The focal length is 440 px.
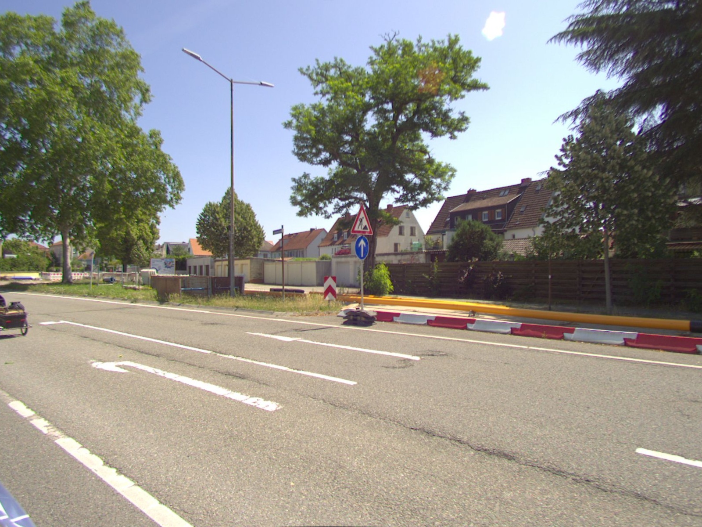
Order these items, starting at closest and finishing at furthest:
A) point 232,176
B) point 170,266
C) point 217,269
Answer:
point 232,176 < point 217,269 < point 170,266

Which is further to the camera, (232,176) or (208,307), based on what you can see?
(232,176)

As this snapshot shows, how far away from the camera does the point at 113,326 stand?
11.3 meters

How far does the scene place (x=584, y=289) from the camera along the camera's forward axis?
709 inches

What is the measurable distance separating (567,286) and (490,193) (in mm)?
39060

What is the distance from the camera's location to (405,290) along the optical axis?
25.4 metres

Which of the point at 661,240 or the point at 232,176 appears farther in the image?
the point at 232,176

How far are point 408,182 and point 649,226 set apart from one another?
34.4ft

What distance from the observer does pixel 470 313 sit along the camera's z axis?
44.3ft

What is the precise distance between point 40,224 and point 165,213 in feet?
39.3

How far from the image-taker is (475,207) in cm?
5402

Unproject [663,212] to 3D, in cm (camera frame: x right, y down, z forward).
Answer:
(935, -150, 1357)

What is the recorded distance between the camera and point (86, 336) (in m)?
9.54

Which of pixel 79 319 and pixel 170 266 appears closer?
pixel 79 319

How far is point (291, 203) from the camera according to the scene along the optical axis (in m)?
24.9

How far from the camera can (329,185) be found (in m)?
24.0

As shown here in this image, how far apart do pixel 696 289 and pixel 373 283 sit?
43.2ft

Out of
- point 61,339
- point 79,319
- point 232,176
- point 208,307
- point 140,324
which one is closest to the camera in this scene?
point 61,339

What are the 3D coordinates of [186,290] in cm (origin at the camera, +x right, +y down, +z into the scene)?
(-779, 126, 2040)

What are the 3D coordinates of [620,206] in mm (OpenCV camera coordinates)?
(8302, -1719, 13905)

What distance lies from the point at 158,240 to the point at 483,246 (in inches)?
2632

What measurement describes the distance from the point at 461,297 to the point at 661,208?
1029cm

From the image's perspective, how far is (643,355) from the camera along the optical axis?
730 centimetres
